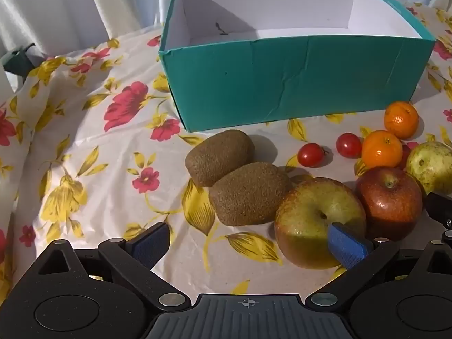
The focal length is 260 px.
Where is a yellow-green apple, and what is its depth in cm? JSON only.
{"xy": [320, 221], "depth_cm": 17.0}
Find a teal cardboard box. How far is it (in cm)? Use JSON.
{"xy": [282, 83], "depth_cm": 23.5}
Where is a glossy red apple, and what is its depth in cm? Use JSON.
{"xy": [389, 199], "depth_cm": 17.9}
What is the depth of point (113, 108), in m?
0.318
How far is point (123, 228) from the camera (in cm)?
23.0
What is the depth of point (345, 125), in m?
0.282
